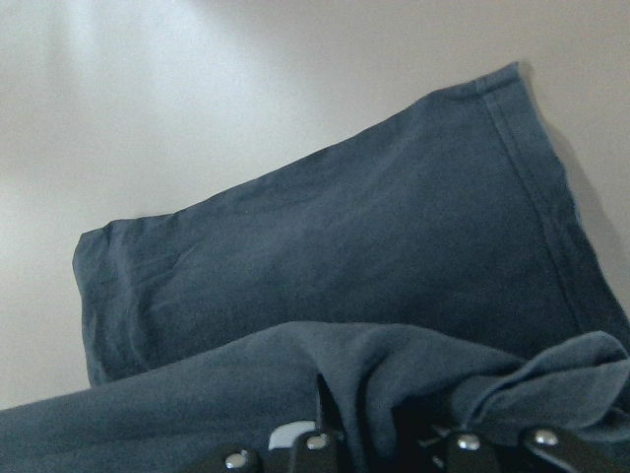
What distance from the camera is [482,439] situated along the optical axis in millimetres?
101

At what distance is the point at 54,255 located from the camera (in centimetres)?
42.8

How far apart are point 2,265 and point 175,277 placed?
0.25 metres

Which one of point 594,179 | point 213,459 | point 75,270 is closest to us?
point 213,459

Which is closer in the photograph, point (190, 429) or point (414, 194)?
point (190, 429)

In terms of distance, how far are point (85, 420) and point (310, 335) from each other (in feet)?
0.45

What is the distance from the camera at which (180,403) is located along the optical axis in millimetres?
210

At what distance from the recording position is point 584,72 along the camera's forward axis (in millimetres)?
259

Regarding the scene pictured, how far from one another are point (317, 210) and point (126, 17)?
0.34m

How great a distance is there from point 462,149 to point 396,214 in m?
0.06

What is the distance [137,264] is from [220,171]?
97 mm

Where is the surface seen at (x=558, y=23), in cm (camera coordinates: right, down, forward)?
(14.6, -12.7, 27.2)

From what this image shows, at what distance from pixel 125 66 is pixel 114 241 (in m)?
0.20

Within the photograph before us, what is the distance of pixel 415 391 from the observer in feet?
0.44

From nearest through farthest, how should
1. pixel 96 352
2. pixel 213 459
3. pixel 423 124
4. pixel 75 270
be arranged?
pixel 213 459, pixel 423 124, pixel 96 352, pixel 75 270

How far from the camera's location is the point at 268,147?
34.6 centimetres

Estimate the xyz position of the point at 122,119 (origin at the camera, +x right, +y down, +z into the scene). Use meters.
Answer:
(-0.187, -0.111, 0.439)

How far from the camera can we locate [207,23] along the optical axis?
42.0 centimetres

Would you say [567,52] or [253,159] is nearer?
[567,52]

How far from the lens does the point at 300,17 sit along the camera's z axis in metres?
0.37

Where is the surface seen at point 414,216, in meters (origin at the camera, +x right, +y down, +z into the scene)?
(0.059, -0.011, 0.271)

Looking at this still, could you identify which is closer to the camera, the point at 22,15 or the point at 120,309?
the point at 120,309

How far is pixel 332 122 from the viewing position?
32.5 centimetres
